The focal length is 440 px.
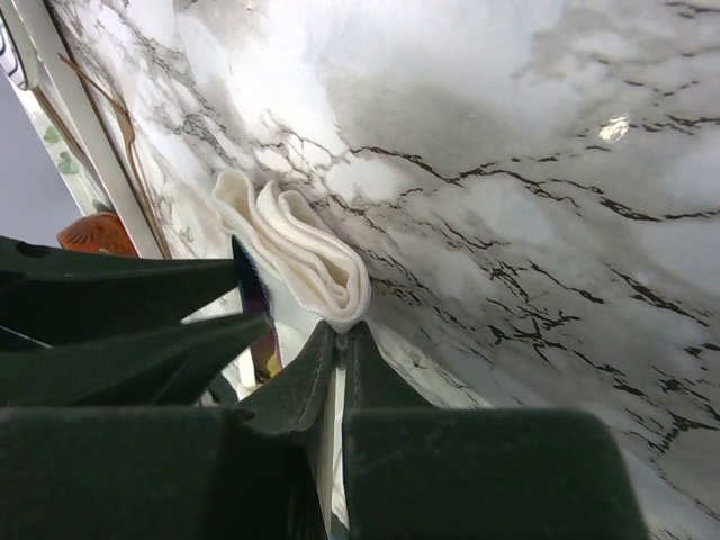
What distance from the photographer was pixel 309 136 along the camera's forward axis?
135 mm

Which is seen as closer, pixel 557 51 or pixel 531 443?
pixel 531 443

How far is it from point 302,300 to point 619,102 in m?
0.098

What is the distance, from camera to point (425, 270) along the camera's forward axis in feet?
0.403

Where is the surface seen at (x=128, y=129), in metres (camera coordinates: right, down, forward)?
(-0.153, -0.093, 0.286)

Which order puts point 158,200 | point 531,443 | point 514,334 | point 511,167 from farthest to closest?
point 158,200
point 514,334
point 511,167
point 531,443

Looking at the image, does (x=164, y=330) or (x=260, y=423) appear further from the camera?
(x=164, y=330)

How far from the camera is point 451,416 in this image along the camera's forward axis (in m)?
0.034

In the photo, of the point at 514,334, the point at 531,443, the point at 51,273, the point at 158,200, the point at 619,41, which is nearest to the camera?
the point at 531,443

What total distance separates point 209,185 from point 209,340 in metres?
0.093

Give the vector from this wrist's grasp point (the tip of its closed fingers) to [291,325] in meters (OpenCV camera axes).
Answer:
(-0.025, 0.004, 0.044)

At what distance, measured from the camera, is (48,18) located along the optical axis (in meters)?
0.293

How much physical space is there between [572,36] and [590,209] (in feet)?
0.095

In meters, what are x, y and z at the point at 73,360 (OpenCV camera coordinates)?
(-0.084, 0.026, 0.127)

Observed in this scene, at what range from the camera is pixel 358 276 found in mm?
138

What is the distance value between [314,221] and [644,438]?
0.366ft

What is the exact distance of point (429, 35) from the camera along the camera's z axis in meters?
0.087

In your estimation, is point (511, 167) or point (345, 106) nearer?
point (511, 167)

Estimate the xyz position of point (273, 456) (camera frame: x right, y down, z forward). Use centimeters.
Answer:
(-0.9, 2.0, 4.7)

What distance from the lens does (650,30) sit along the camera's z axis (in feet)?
0.198

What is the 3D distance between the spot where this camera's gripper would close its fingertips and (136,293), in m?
0.085

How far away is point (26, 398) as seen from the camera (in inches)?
4.37

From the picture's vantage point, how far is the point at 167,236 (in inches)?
13.93

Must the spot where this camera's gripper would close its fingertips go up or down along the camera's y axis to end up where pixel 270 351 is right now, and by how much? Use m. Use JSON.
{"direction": "down", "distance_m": 0.020}

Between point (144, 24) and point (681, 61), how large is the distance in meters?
0.206

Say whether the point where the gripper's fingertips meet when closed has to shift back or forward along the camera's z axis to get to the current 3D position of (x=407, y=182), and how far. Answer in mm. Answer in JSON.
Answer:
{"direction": "back", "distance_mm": 37}

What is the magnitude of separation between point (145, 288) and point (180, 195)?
11.5cm
